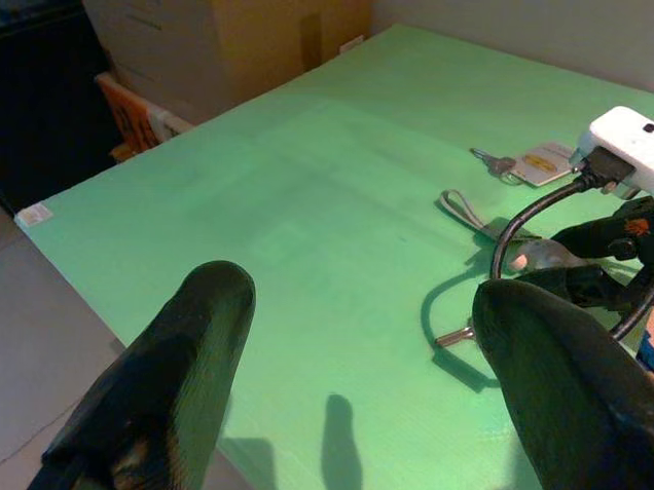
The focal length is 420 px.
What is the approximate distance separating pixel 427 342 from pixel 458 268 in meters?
0.070

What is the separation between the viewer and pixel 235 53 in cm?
51.0

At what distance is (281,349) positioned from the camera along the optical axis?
0.884 feet

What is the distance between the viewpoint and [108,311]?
29.8 cm

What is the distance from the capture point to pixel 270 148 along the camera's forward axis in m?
0.431

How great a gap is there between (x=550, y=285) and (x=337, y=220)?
168 millimetres

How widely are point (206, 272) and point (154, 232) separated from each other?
28.6 centimetres

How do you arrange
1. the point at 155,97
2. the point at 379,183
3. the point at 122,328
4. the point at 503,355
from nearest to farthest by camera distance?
the point at 503,355 → the point at 122,328 → the point at 379,183 → the point at 155,97

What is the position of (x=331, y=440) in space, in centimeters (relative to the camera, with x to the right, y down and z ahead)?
(0.3, 10.8, 23.0)

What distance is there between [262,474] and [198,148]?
1.066ft

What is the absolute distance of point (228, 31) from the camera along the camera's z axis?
48.9 centimetres

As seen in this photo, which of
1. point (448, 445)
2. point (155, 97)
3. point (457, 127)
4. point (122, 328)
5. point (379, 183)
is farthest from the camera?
point (155, 97)

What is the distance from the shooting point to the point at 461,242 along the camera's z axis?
328 millimetres

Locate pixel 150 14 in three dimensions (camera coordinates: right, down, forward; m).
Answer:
(-0.231, -0.302, 0.548)

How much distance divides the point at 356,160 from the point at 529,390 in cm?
35.0

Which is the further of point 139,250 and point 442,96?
point 442,96

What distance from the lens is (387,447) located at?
225mm

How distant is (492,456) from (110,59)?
791 mm

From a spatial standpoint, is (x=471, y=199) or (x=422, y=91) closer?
(x=471, y=199)

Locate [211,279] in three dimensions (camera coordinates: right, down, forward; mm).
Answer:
(-24, 7, 89)

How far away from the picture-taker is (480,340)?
3.94 inches

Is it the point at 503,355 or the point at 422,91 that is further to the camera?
the point at 422,91

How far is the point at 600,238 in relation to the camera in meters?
0.280
